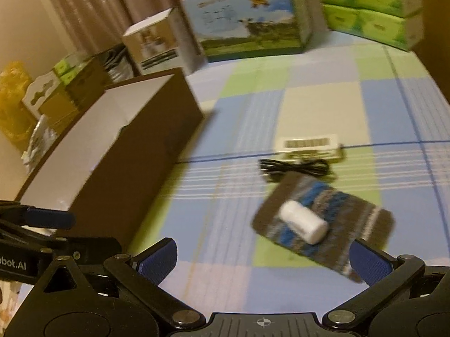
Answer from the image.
Question: Is the white bottle more than 4 cm wide from edge to edge? Answer yes or no.
Answer: No

Question: Give the horizontal direction the white bottle has to move in to be centred in the image.
Answer: left

Question: which way should the knitted pouch move sideways to be horizontally centered in the image? one word please.
Answer: left

